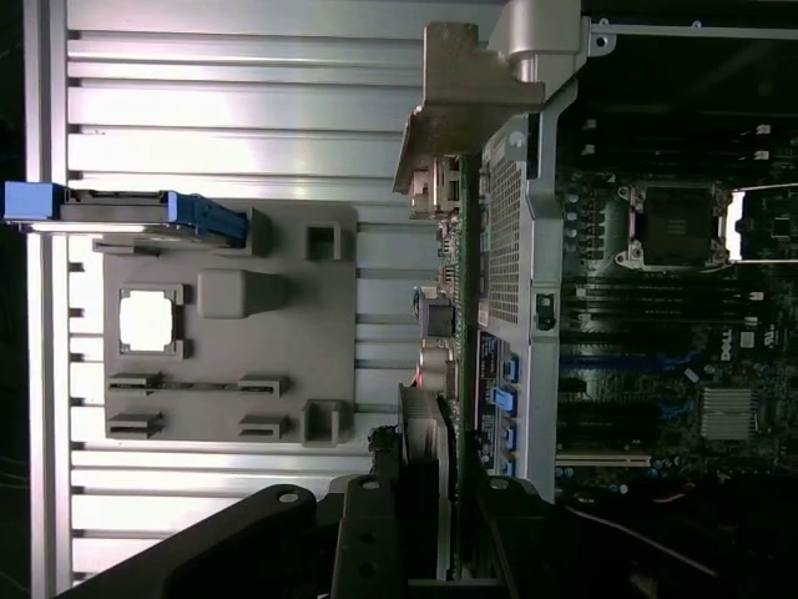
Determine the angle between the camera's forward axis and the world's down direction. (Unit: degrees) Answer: ~2°.
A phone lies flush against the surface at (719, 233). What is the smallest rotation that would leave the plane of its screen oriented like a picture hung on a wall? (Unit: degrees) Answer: ~63°.
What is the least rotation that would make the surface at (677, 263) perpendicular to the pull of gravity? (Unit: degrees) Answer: ~1°.
